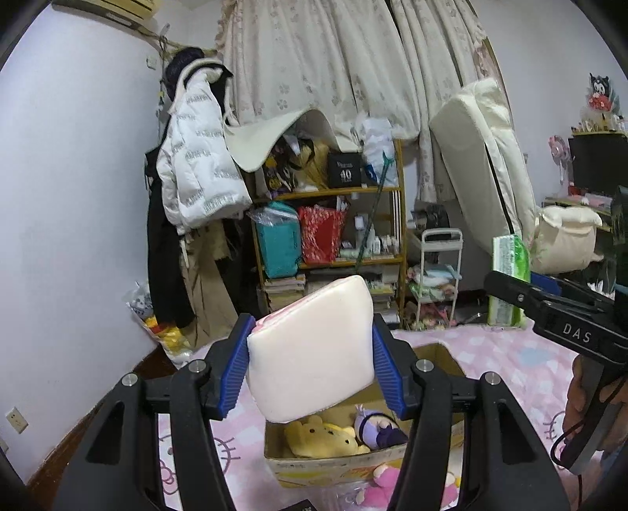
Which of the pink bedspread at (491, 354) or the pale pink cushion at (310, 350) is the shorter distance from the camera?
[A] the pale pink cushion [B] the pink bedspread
[A]
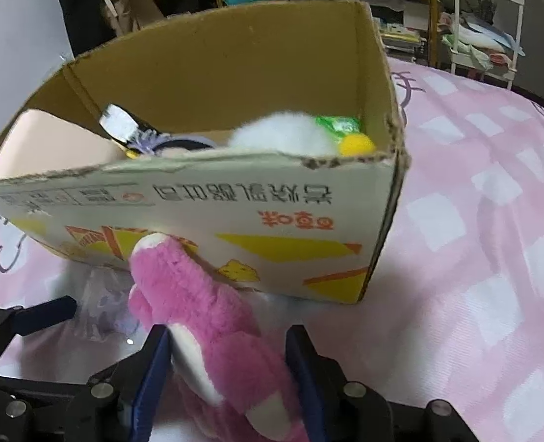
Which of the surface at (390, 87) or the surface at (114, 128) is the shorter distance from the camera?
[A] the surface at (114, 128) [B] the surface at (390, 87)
[B]
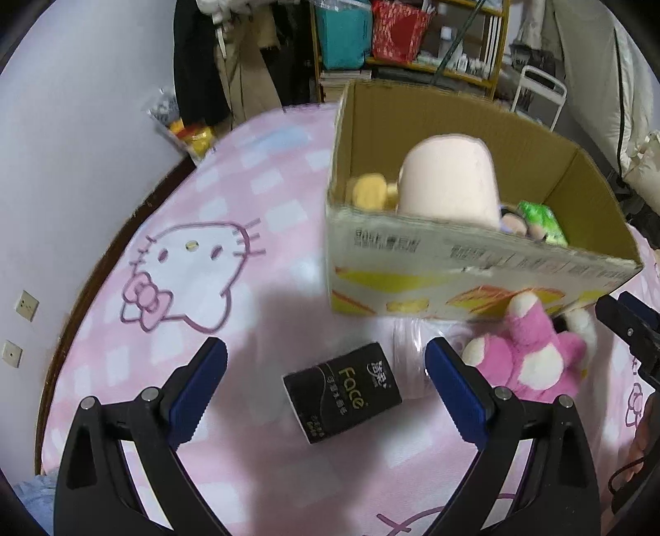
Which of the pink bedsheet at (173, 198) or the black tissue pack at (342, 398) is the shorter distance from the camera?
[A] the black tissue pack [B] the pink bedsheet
[A]
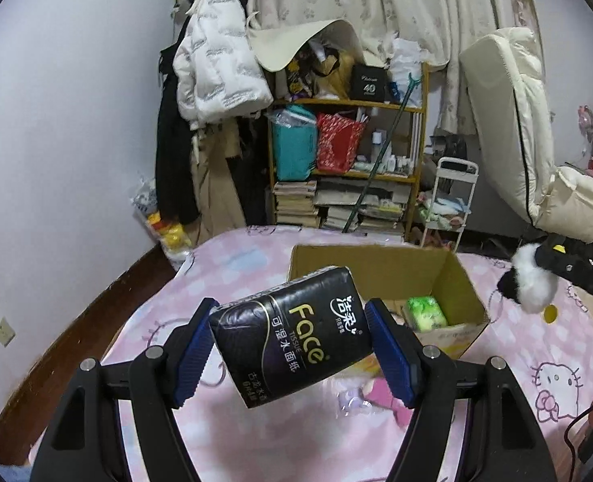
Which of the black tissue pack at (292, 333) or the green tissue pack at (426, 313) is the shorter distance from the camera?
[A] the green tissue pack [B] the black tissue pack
[B]
